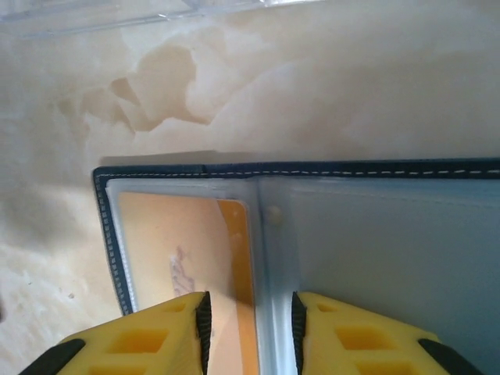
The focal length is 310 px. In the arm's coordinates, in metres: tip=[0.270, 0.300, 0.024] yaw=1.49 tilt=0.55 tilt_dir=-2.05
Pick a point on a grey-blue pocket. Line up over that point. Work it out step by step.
Grey-blue pocket: at (391, 235)
Spot straight below the gripper: (252, 306)
Offset right in the picture ~ 0.036 m
Offset up in the picture ~ 0.029 m
Picture right, in the arm's axes = (cos(yaw), sin(yaw)) = (cos(1.49), sin(1.49)) = (0.081, 0.997)
Picture up, in the arm's axes = (-sin(yaw), cos(yaw)) = (-0.997, 0.081)
Move = offset right * picture right + offset up * picture up = 0.036 * (0.081, 0.997) + 0.029 * (-0.997, 0.081) = (-0.026, 0.038) m
New position = tip + move = (0.270, 0.300) + (-0.026, 0.038) = (0.244, 0.338) m
Distance to move = sqrt((-0.026)**2 + 0.038**2) = 0.046 m
Lined up before moving (within 0.02 m)? 0.046 >= 0.02, so no
